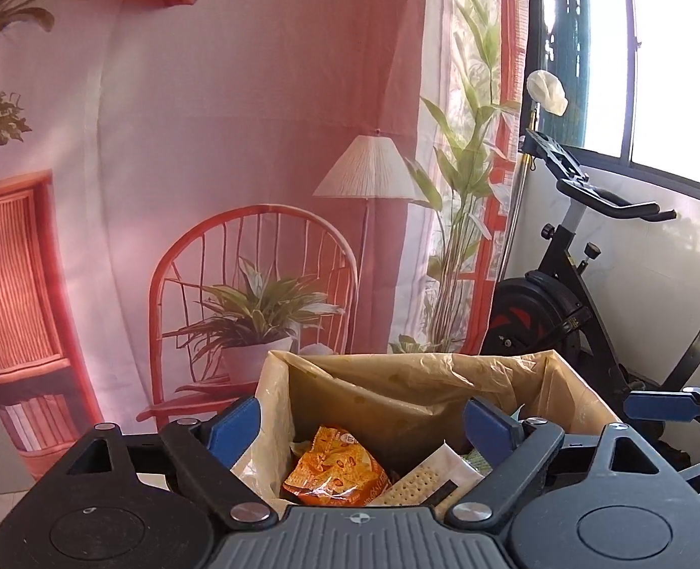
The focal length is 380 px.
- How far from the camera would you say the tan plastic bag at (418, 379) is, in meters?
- Approximately 0.358 m.
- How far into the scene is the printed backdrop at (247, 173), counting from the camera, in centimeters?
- Maybe 55.6 cm.
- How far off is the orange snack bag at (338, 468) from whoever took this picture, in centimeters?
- I'd say 29.5 cm.
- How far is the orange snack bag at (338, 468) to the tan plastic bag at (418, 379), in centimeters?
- Straight line: 11.8 cm.
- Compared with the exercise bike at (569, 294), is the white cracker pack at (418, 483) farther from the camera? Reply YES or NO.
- NO
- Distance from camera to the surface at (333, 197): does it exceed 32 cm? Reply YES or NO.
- YES
